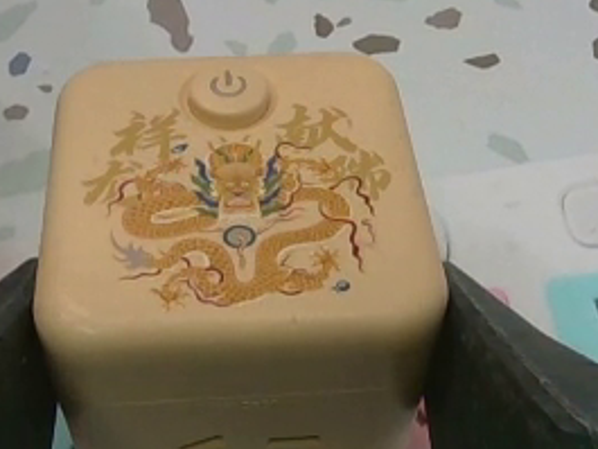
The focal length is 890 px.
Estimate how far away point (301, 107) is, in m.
0.138
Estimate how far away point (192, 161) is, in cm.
13.1
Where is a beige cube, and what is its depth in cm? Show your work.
Position in the image: (244, 289)
Edges: (38, 289), (441, 269)
Span in pixels = sqrt((441 - 38)^2 + (289 - 269)^2) = 403 px
Physical span ≈ 5.4 cm
Distance from the camera = focal length * physical span / span in pixels = 890 * 5.4 / 403 = 11.9 cm
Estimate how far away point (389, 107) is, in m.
0.139
